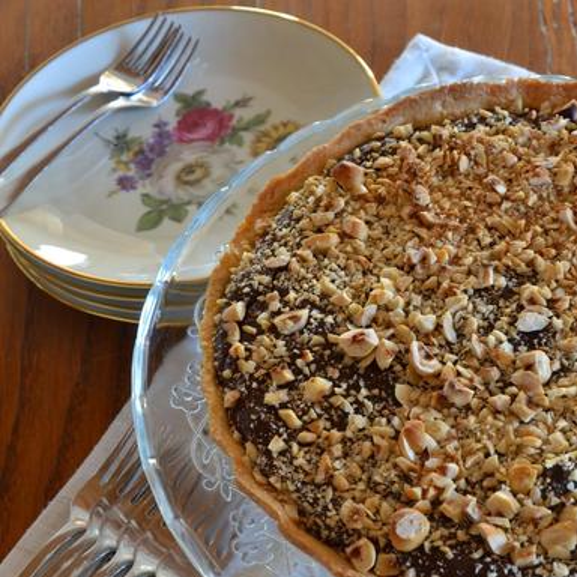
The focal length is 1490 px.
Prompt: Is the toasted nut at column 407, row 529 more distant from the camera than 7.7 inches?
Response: yes

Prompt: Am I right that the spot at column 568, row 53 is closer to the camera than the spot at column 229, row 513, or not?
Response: no

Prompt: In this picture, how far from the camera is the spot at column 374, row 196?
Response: 21.0 inches

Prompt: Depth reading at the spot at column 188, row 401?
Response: 21.9 inches

